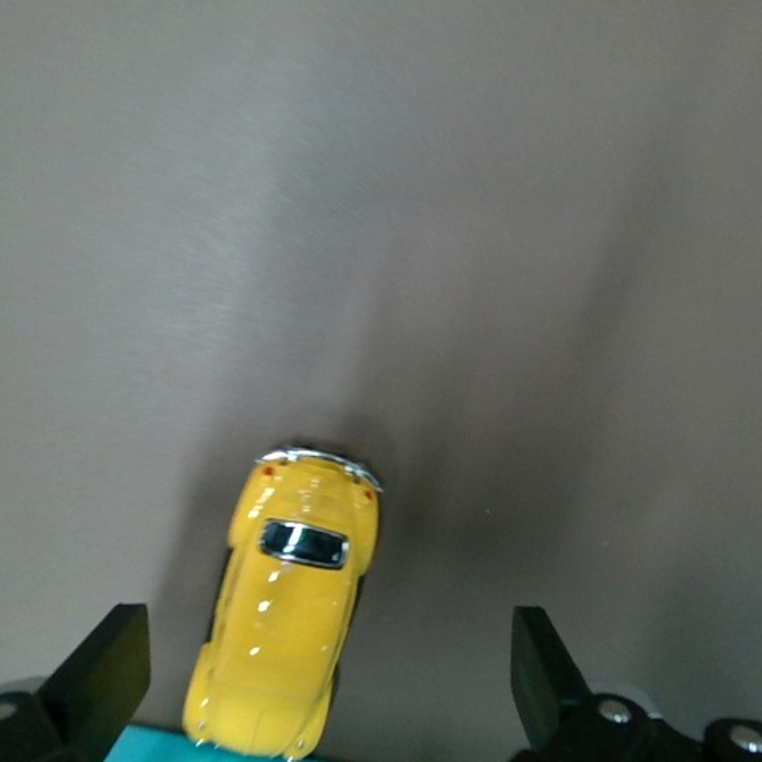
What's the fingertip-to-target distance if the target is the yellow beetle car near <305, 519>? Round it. 0.03 metres
